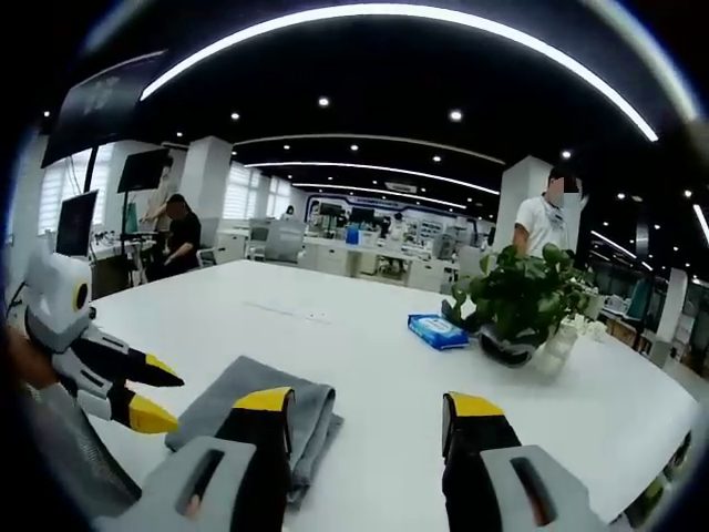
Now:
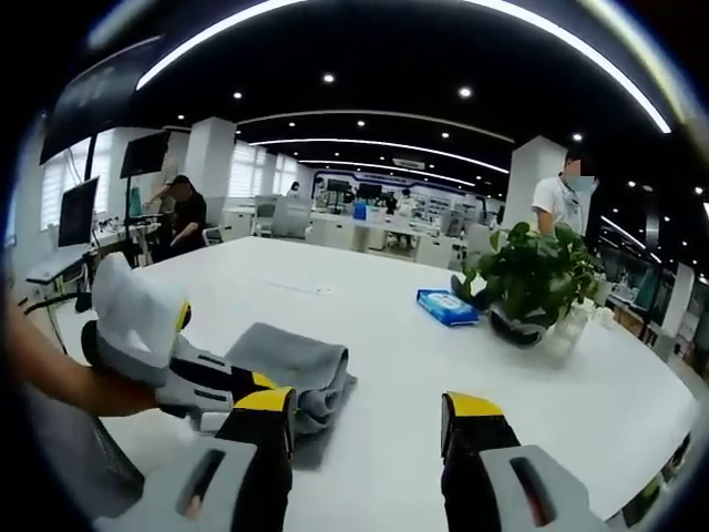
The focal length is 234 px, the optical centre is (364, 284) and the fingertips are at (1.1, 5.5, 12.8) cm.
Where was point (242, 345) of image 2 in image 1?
[224, 380]
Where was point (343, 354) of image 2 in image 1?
[329, 394]
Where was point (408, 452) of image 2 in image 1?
[398, 472]
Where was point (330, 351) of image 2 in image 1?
[316, 391]
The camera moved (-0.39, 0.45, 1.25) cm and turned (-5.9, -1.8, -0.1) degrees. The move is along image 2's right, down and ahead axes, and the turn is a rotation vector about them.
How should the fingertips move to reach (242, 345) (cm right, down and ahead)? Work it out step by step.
Same point in image 1: (224, 380)
Lens distortion: too large to triangulate
Estimated depth ≈ 30.9 cm
Right of the camera ≈ -18.4 cm
Down from the camera ≈ 9.1 cm
Offset = (right, down, depth) - fingertips = (-18.4, 9.1, 30.9) - (1.1, 5.5, 12.8) = (-19.5, 3.6, 18.1) cm
Between the fingers? no
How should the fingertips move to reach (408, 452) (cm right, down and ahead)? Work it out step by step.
Same point in image 1: (398, 472)
Lens distortion: too large to triangulate
Estimated depth ≈ 21.5 cm
Right of the camera ≈ 5.0 cm
Down from the camera ≈ 19.3 cm
Offset = (right, down, depth) - fingertips = (5.0, 19.3, 21.5) - (1.1, 5.5, 12.8) = (3.9, 13.8, 8.7) cm
Between the fingers? no
